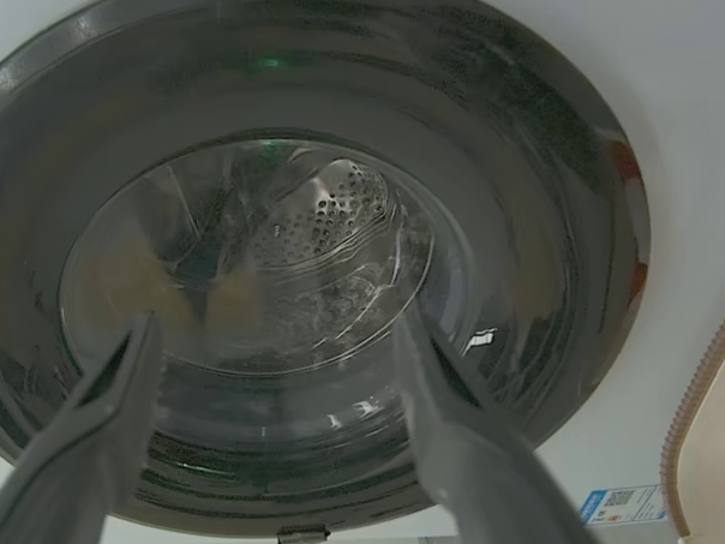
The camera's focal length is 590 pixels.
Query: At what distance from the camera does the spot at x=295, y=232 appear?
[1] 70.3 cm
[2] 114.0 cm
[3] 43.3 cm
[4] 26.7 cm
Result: [3]
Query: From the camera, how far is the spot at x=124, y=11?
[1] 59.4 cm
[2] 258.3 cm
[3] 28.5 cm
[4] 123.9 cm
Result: [3]
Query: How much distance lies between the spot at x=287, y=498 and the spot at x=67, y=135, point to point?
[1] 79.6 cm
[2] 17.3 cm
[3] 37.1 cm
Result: [3]
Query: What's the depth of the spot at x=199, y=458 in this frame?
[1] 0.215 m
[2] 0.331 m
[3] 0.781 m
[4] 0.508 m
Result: [4]
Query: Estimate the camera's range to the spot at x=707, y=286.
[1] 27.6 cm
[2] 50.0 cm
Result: [2]
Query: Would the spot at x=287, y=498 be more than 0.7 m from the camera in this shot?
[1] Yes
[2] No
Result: [2]
